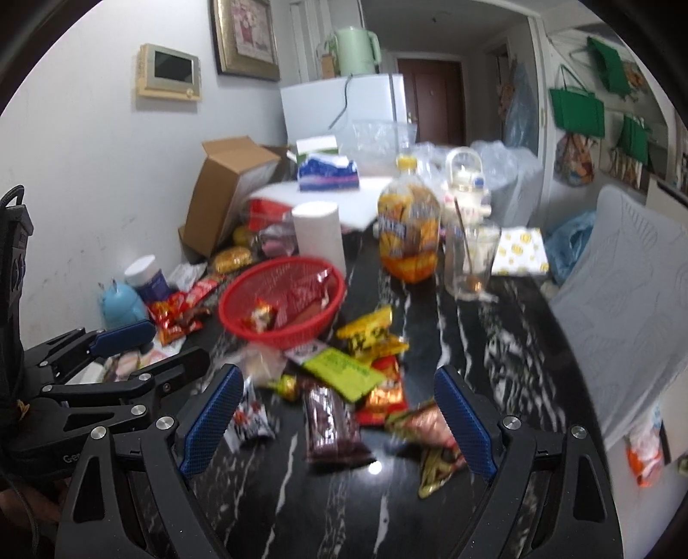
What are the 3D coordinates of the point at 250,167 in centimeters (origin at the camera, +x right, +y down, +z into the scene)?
(-18.7, -26.8, 49.3)

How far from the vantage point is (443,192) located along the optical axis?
499 mm

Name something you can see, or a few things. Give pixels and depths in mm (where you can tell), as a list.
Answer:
- green packet (344, 372): 276 mm
- red mesh basket (280, 338)
- white printed packet (252, 422): 231 mm
- brown bar (333, 426): 223 mm

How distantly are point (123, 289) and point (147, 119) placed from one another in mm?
390

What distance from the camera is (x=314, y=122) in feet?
2.98

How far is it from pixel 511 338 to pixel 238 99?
1.03 metres

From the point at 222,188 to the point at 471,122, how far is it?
352.6cm

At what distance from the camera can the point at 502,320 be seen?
0.33 metres

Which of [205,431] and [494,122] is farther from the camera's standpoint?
[494,122]

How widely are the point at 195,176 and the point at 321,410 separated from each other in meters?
0.66

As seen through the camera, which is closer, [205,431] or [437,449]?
[205,431]

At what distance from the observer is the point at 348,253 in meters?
0.53

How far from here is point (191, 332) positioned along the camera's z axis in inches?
15.33

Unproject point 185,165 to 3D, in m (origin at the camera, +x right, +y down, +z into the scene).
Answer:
(-0.395, -0.330, 0.540)

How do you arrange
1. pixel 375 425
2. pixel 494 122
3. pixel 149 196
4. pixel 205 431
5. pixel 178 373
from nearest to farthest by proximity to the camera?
pixel 205 431 → pixel 178 373 → pixel 375 425 → pixel 149 196 → pixel 494 122

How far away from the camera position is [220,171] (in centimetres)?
45.0

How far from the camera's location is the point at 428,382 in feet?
0.92

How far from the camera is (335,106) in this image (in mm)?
854
